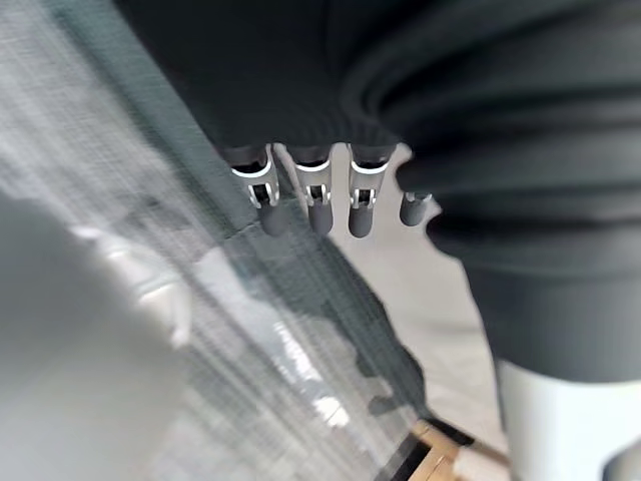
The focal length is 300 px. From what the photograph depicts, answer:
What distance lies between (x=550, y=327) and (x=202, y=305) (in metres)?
0.597

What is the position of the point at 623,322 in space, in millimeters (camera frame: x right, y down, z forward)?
(62, 15, 64)

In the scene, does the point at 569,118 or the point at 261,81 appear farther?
the point at 261,81

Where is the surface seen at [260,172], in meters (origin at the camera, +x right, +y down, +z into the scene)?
(-0.029, -0.033, 0.129)

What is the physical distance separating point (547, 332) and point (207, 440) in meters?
0.741

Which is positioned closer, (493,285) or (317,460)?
(493,285)

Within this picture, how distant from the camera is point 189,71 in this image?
0.233 ft

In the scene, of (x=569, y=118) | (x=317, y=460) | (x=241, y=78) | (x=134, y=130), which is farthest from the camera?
(x=317, y=460)

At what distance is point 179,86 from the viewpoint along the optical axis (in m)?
0.076

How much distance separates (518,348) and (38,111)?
612mm

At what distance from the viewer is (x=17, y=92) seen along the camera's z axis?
410 mm

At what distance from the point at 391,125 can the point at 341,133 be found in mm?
18

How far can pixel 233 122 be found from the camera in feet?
0.279

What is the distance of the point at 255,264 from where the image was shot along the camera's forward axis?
630mm

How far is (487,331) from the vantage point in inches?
3.31

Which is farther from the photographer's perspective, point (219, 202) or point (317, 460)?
point (317, 460)

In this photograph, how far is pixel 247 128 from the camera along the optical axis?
87 millimetres

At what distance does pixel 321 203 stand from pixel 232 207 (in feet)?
1.484

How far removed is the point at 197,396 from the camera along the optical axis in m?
0.602

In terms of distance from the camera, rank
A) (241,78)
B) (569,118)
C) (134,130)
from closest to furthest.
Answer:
(569,118), (241,78), (134,130)

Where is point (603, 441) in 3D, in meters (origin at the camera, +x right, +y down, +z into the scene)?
(0.072, 0.050, 0.078)

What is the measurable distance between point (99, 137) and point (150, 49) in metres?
0.511

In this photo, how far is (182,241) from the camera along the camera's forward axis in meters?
0.537
